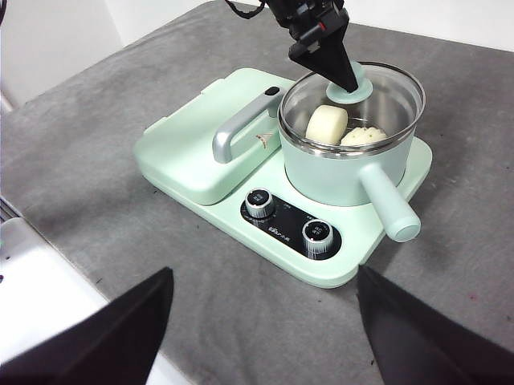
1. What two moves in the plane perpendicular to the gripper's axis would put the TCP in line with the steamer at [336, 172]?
78 mm to the right; 49 mm down
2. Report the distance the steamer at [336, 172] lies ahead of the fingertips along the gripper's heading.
262 mm
